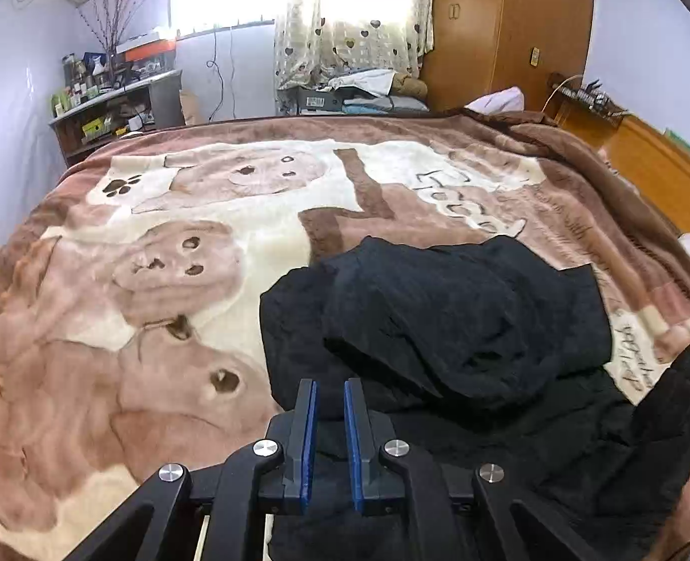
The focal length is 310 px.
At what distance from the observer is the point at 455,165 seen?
79.9cm

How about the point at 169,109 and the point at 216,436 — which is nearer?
the point at 216,436

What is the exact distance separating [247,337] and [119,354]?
0.185 m

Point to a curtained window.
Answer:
(352,20)

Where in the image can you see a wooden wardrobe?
(507, 30)

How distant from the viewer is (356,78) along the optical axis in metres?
1.455

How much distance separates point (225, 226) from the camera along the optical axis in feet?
1.747

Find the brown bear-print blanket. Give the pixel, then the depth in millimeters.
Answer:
(145, 277), 420 millimeters

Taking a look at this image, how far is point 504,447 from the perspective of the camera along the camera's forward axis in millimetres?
269

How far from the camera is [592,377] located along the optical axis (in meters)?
0.318

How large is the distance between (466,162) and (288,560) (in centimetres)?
97.0

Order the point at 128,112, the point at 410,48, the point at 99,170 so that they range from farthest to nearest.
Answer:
the point at 410,48
the point at 128,112
the point at 99,170

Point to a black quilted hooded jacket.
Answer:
(462,327)

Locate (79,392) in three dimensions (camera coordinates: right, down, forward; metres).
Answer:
(-0.346, 0.138, 0.272)

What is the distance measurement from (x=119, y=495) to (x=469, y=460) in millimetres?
377

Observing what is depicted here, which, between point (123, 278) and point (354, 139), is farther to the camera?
point (354, 139)

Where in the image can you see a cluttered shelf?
[115,106]

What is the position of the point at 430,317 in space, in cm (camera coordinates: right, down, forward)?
(8.6, 3.6, 30.1)

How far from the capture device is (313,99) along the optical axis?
1.445 meters

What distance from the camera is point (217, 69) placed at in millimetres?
1429

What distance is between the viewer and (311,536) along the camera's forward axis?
194mm

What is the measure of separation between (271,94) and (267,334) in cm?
178.7
